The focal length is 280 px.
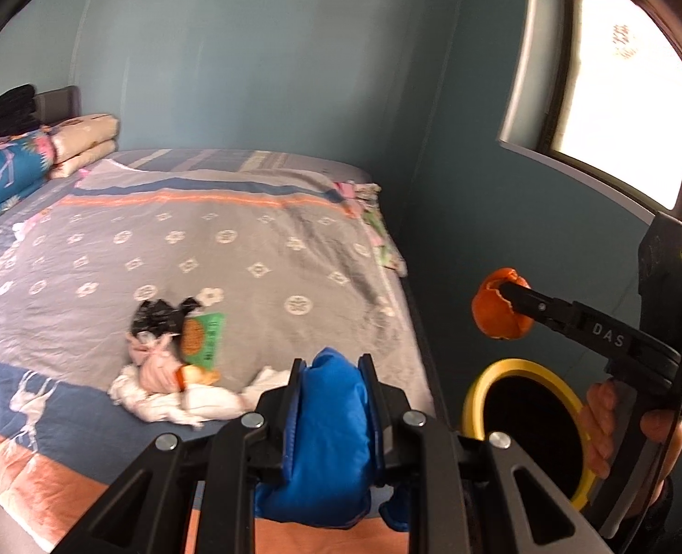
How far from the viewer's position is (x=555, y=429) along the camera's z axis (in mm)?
333

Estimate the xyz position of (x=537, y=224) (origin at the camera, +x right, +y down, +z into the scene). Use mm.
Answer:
(532, -149, 624)

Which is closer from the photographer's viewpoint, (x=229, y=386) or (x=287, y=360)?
(x=229, y=386)

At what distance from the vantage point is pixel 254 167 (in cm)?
124.3

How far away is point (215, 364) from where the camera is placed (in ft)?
1.16

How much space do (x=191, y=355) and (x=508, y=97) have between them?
117.5cm

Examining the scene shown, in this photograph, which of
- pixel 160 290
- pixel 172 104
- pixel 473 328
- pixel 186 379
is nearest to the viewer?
pixel 186 379

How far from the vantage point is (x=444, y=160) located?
1.27 meters

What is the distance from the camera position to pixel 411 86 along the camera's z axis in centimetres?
136.5

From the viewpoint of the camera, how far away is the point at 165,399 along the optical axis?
0.870 ft

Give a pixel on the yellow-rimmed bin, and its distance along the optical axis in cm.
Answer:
(522, 374), 37.5 cm

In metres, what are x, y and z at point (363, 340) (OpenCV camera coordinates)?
(0.036, 0.102, 0.447)

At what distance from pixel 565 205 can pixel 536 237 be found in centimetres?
13.3

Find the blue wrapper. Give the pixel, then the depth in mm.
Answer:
(330,434), 80 mm

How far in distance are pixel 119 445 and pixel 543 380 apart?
2.048 ft

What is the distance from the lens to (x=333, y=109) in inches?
57.23

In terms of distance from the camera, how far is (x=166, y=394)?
0.28 meters

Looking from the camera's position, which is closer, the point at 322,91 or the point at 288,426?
the point at 288,426

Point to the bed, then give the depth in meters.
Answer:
[247, 241], 0.607 meters

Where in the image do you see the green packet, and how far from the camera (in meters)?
(201, 337), 0.333 meters
